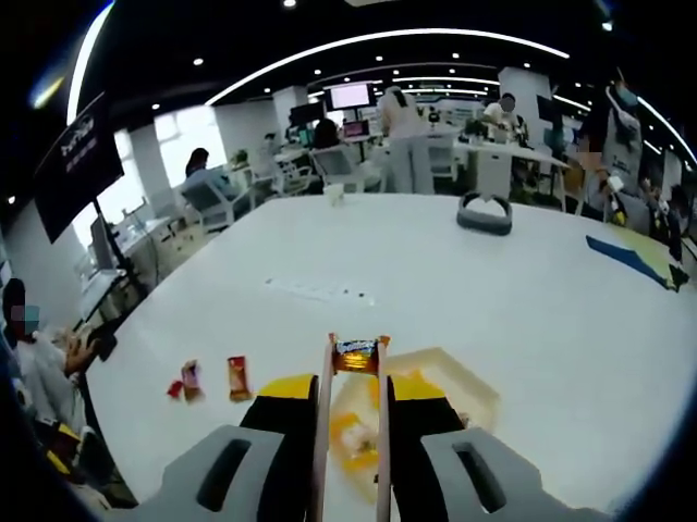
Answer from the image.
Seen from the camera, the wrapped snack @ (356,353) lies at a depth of 13 cm.
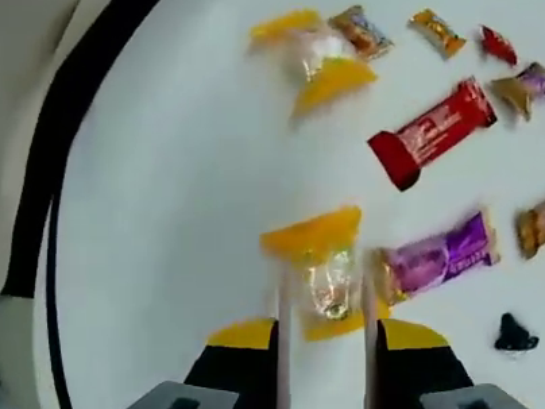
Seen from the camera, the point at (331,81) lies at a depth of 15 cm.
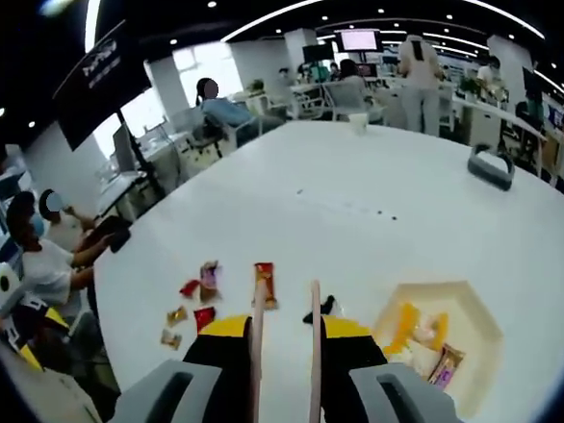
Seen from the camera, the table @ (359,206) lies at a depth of 41 cm.
